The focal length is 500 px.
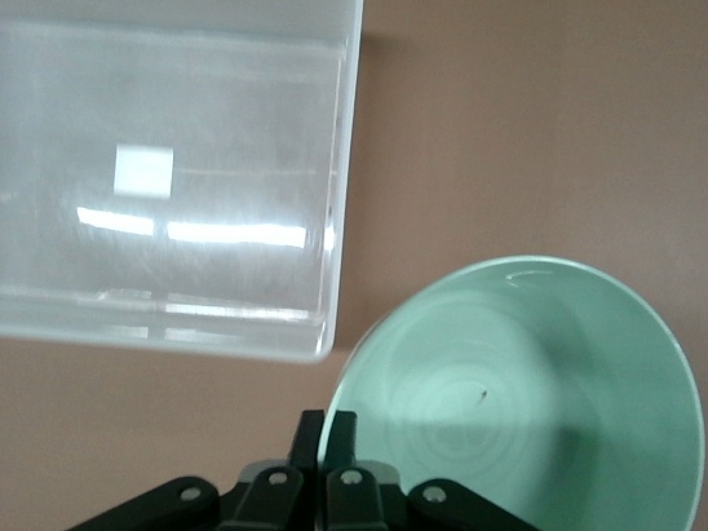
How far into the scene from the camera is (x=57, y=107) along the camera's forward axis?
1.296 feet

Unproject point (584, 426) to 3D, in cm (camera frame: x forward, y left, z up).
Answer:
(17.8, -8.3, -5.8)

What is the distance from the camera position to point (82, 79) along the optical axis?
0.395 meters

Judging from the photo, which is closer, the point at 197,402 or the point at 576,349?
the point at 576,349

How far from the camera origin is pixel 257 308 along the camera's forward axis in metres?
0.394

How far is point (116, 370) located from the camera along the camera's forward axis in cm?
39.4

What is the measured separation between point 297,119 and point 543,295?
278 mm

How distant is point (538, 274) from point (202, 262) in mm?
294

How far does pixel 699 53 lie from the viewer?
39.0 centimetres

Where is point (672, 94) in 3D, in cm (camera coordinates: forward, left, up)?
(39.0, -25.1, 13.4)

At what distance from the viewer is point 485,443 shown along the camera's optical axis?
193mm

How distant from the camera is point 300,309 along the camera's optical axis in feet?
1.293

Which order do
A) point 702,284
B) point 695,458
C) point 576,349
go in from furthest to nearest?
point 702,284 → point 576,349 → point 695,458

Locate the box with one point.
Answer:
[343,149]

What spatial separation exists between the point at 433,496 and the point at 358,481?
0.018m

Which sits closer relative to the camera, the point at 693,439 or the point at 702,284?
the point at 693,439

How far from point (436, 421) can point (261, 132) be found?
280 mm

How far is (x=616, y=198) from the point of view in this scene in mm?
391
